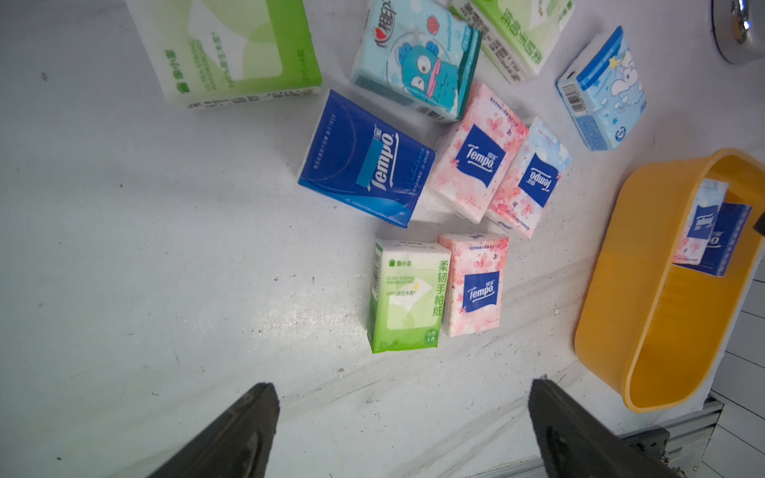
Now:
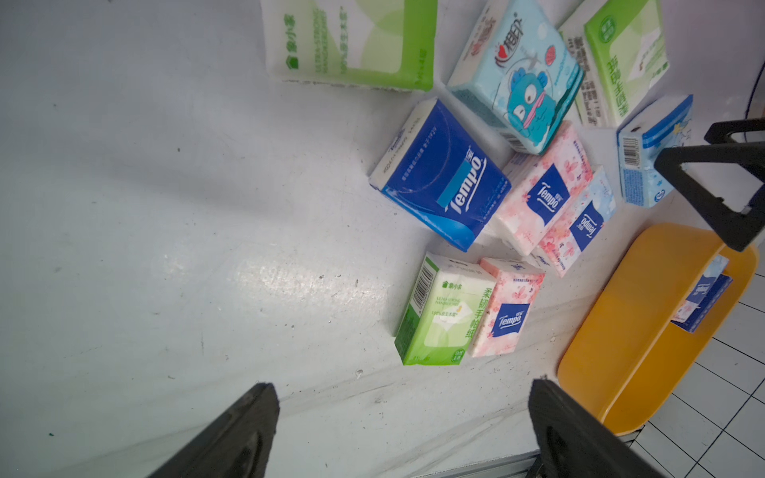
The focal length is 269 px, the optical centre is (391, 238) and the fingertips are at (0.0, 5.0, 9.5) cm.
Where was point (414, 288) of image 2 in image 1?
[373, 276]
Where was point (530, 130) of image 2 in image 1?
[437, 98]
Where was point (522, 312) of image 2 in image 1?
[493, 282]
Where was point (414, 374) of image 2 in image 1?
[401, 367]
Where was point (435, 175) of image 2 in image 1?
[347, 158]
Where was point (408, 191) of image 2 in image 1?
[324, 177]
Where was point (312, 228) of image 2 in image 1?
[256, 234]
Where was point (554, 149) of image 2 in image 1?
[471, 111]
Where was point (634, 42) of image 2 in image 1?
out of view
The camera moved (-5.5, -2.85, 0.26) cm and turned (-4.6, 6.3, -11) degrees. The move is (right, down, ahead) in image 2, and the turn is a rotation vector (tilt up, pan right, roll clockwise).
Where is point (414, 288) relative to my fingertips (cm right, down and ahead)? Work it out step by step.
Same point in image 1: (373, 276)
Lens distortion: small
Corrected for the turn = (373, 276) rotated by (4.6, -6.3, 11) degrees = (338, 248)
Shift in x = 338 - 414 = -76 px
Pixels from centre = 338 - 391 = -53 px
Depth = (focal length * move right - pixels from centre * move ahead) / shift = (269 * (-5.5) - (-53) * 0.26) / (-76) = (-1479.5 - (-13.78)) / (-76) = -1465.72 / (-76) = 19.3 cm
Right of the camera ~ 1.7 cm
Down from the camera ~ 3.3 cm
From the fingertips = (right, down, depth) - fingertips = (1.7, 3.3, 19.3) - (0.0, 5.0, 9.5) = (1.7, -1.7, 9.8) cm
Is that point where the fingertips would close? no
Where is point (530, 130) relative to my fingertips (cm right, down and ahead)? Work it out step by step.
Same point in image 1: (437, 98)
Lens distortion: small
Corrected for the turn = (437, 98) rotated by (4.6, -6.3, 11) degrees = (437, 81)
Shift in x = 437 - 530 = -93 px
Pixels from centre = 437 - 391 = 46 px
Depth = (focal length * move right - pixels from centre * move ahead) / shift = (269 * (-5.5) - 46 * 0.26) / (-93) = (-1479.5 - 11.96) / (-93) = -1491.46 / (-93) = 16.0 cm
Right of the camera ~ 8.3 cm
Down from the camera ~ -6.0 cm
From the fingertips = (right, down, depth) - fingertips = (8.3, -6.0, 16.0) - (0.0, 5.0, 9.5) = (8.3, -11.0, 6.5) cm
Is that point where the fingertips would close? no
